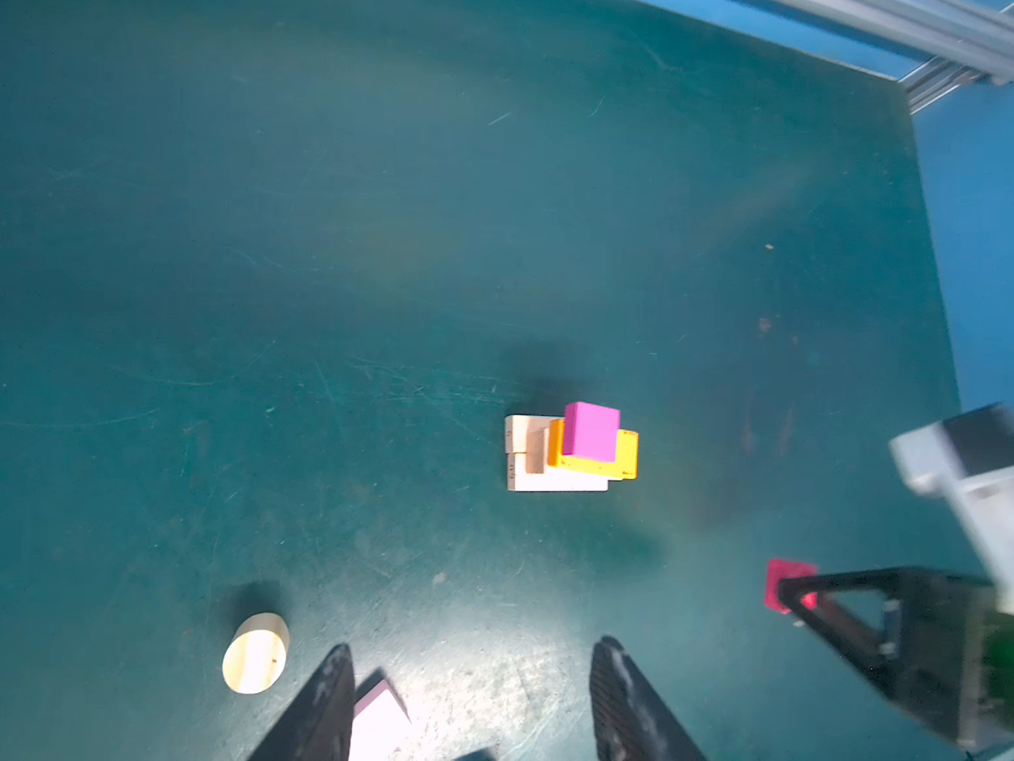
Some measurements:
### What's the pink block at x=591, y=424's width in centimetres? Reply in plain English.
The breadth of the pink block at x=591, y=424 is about 3.3 cm.

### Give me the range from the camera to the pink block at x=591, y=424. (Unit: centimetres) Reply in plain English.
Seen from the camera, the pink block at x=591, y=424 lies at a depth of 25.9 cm.

